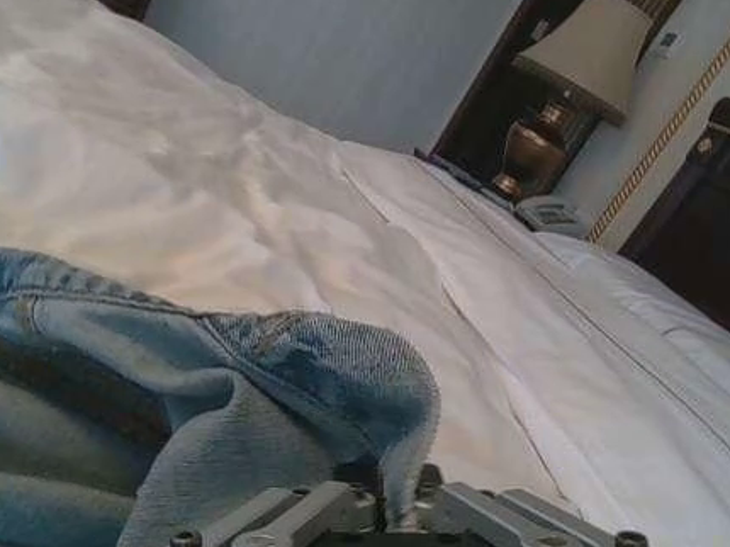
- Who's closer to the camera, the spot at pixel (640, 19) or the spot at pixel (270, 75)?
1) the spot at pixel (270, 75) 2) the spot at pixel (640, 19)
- 2
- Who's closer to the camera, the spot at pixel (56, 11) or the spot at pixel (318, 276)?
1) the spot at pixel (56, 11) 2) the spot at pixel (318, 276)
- 2
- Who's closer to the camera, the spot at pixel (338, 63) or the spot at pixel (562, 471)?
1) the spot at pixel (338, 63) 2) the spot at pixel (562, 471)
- 2
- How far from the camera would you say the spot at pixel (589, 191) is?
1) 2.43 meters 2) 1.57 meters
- 1
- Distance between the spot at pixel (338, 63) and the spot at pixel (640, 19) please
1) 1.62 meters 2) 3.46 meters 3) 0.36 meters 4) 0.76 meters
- 1
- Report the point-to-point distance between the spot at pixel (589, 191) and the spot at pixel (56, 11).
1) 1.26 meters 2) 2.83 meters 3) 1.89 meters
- 3
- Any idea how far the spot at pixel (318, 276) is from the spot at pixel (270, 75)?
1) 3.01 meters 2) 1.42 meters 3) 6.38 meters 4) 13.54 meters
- 1
